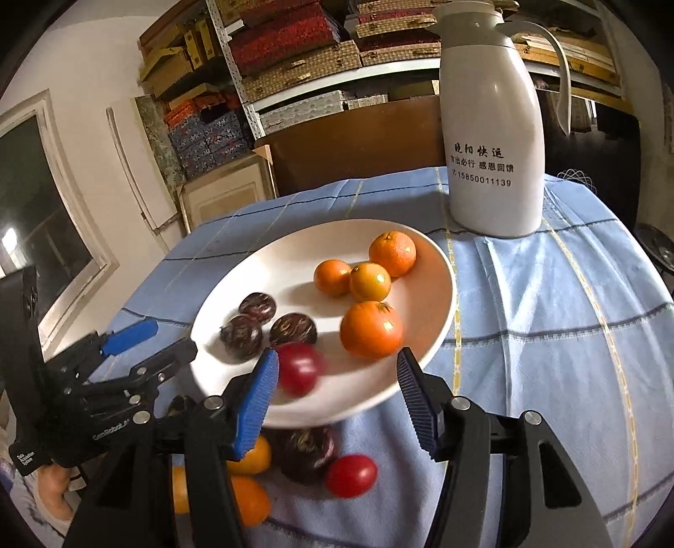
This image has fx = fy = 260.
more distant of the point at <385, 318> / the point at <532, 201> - The point at <532, 201>
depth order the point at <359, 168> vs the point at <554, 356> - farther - The point at <359, 168>
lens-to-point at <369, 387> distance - 16.9 centimeters
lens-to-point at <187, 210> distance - 126.5 centimeters
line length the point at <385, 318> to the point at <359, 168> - 100.0 centimeters
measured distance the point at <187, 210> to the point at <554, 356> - 160.7 centimeters
